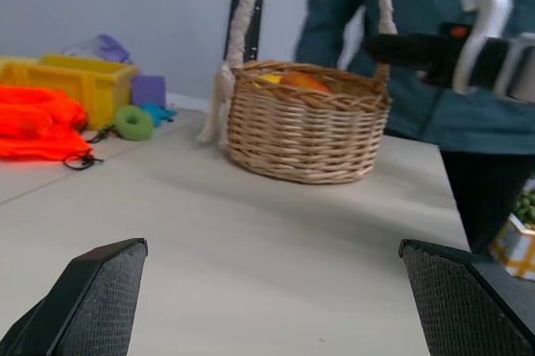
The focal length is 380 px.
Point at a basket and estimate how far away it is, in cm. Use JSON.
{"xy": [307, 127], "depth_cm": 40.4}
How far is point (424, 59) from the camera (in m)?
0.343
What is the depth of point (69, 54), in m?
0.622
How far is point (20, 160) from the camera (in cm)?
40.3
